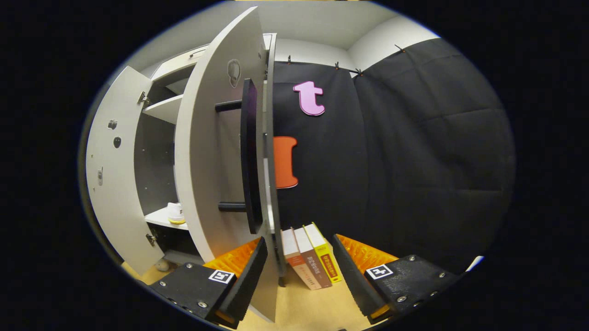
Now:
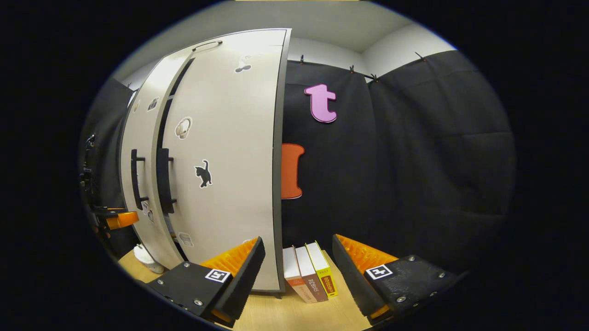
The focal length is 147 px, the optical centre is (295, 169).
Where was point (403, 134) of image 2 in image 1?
[392, 122]
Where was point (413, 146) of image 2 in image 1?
[403, 133]
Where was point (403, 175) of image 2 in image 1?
[396, 161]
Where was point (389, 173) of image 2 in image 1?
[382, 160]
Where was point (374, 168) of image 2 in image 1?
[366, 157]
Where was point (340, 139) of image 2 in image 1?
[330, 130]
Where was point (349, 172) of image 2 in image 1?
[342, 162]
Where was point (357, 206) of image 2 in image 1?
[354, 196]
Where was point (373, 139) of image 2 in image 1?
[363, 129]
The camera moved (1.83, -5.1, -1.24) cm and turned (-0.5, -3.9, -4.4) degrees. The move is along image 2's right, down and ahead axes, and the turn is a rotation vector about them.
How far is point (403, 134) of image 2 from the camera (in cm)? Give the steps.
In image 1: (392, 122)
Lens distortion: too large to triangulate
Estimated depth ≈ 70.2 cm
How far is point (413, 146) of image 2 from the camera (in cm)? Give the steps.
In image 1: (403, 133)
Lens distortion: too large to triangulate
Estimated depth ≈ 64.3 cm
